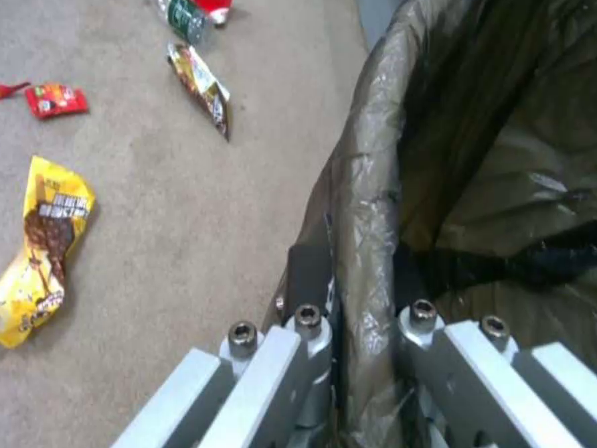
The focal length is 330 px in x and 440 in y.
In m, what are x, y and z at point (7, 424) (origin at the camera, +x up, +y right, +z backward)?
(-0.145, -0.280, -0.314)

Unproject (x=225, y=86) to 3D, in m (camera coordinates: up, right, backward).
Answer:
(0.211, -0.149, -0.677)

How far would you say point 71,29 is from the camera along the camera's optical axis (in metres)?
0.604

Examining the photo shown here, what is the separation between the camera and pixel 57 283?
37.2cm

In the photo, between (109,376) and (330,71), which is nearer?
(109,376)

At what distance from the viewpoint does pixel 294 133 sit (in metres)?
0.682

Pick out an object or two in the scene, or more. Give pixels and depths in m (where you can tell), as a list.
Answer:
- yellow snack bag (41, 246): 0.380 m
- black bag liner (375, 210)

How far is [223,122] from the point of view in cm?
59.3

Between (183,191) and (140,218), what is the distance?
0.073 metres

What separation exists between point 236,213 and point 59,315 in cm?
25.2

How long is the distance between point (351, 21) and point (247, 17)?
0.375 m

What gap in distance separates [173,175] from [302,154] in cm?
25.2

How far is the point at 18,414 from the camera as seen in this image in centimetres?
32.1

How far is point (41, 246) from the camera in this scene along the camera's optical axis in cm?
38.0

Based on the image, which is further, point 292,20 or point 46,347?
point 292,20

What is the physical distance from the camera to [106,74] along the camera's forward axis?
58.0cm

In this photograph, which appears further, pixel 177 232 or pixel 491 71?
pixel 177 232

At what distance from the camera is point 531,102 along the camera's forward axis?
0.215 meters
